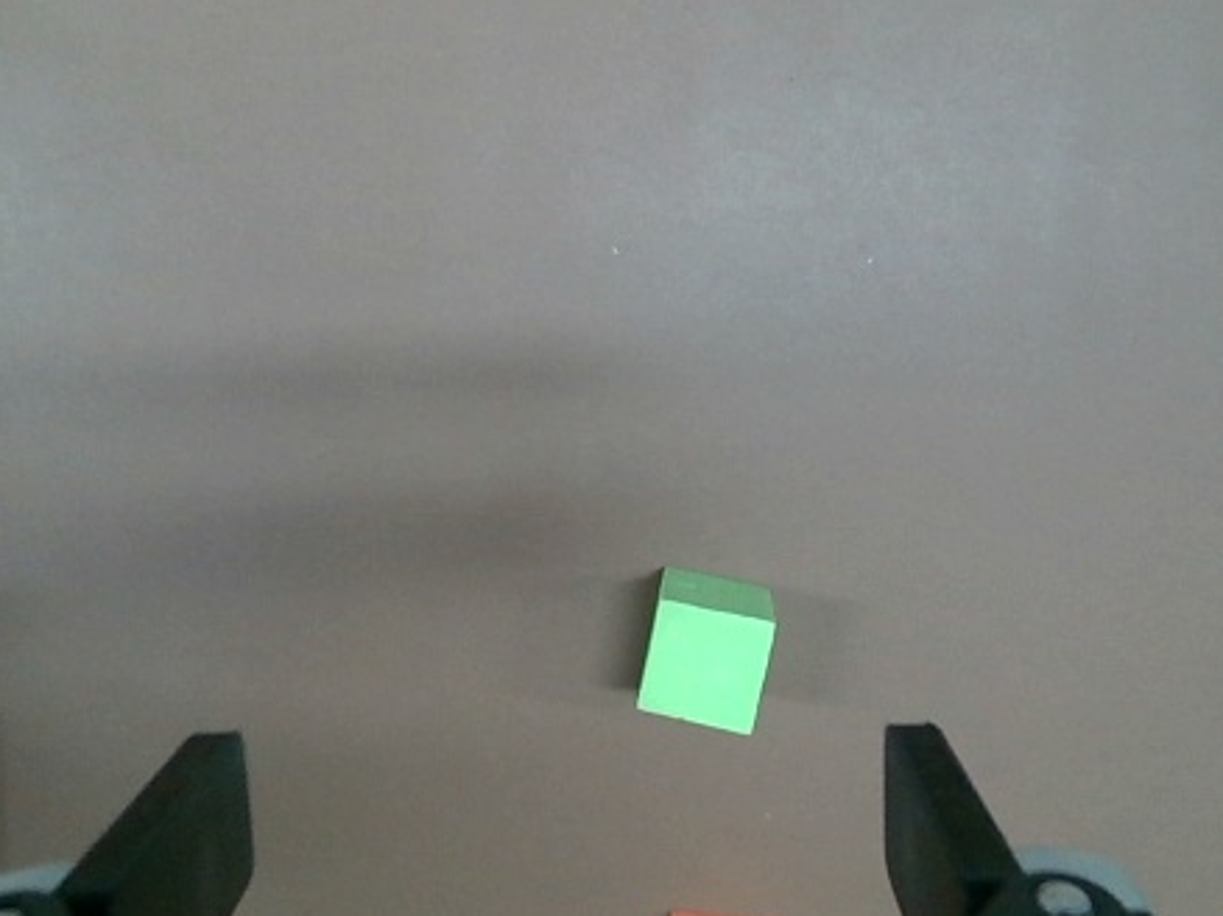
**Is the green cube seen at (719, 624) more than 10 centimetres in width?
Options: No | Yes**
No

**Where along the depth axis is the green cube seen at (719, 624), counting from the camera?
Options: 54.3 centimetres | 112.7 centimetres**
54.3 centimetres

